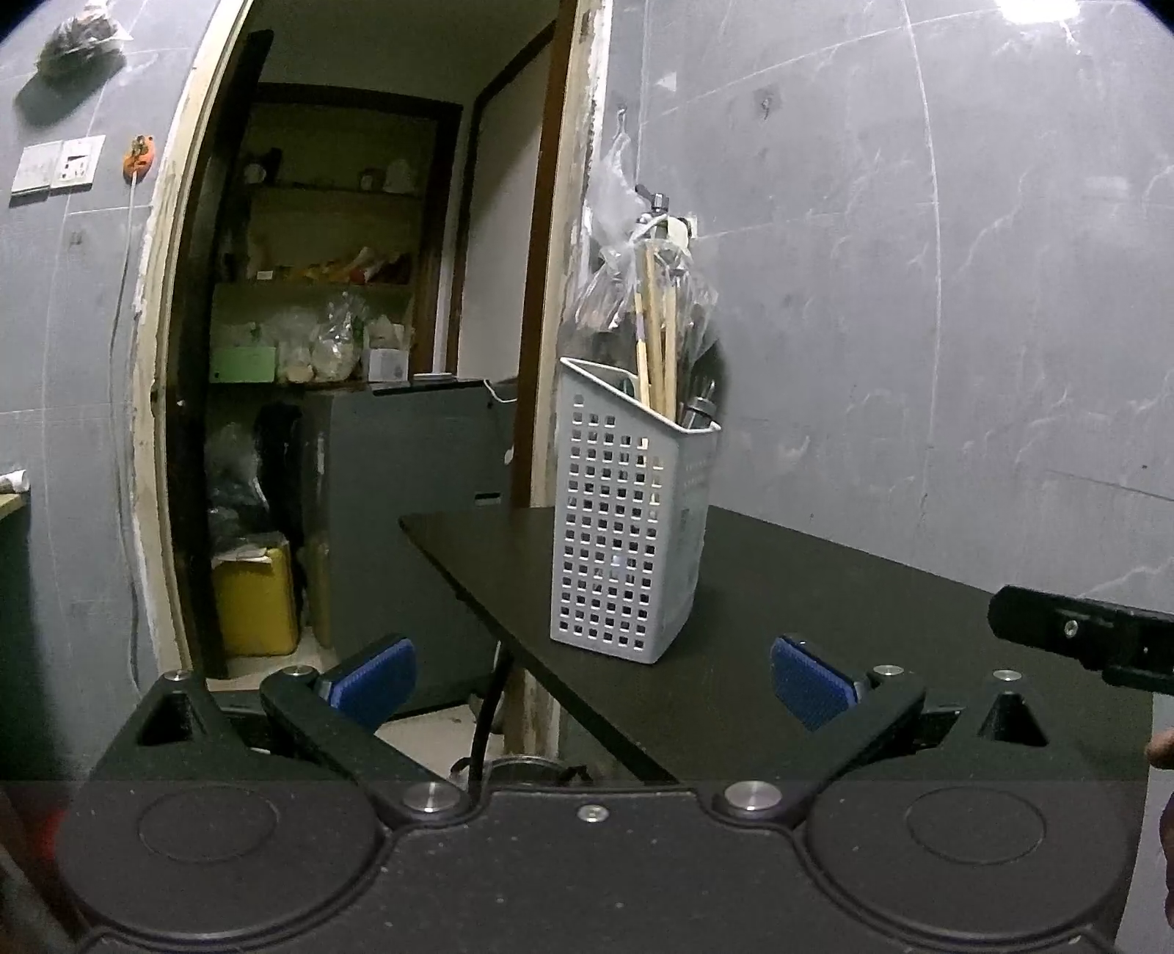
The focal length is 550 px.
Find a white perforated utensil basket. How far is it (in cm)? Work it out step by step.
Pixel: (632, 529)
Opposite edges: (599, 653), (639, 400)
Size in the image = sqrt((639 - 599)**2 + (653 - 400)**2) = 256 px
Actual size ~ 15.4 cm
Distance = focal length * actual size / size in the image = 550 * 15.4 / 256 = 33.1 cm
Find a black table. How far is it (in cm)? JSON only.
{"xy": [808, 588], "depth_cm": 48.6}
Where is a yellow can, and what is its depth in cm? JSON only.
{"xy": [254, 606], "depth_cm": 147.3}
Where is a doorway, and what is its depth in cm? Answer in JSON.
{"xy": [353, 368], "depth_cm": 191.2}
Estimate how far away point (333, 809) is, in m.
0.051
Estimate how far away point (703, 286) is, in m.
0.724
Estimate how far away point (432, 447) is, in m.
1.278
